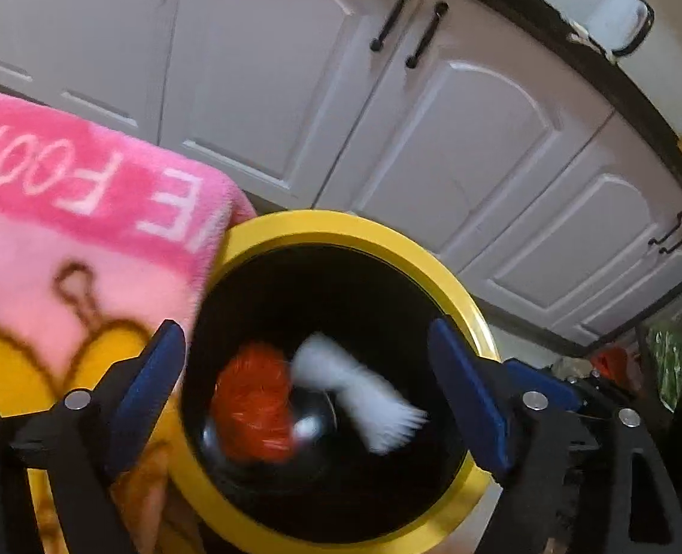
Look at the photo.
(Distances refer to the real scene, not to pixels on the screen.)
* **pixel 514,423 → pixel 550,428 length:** 10 mm
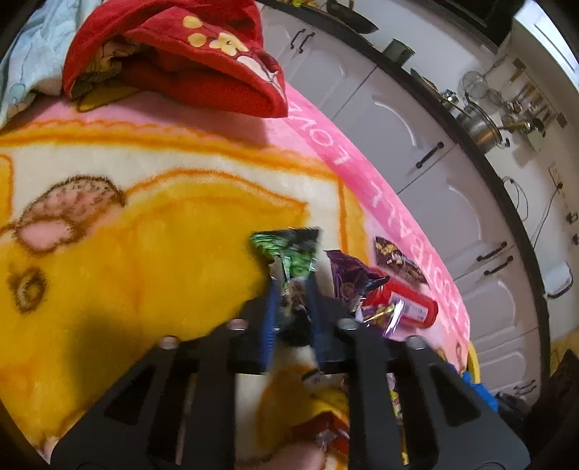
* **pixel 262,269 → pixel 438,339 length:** 220 mm
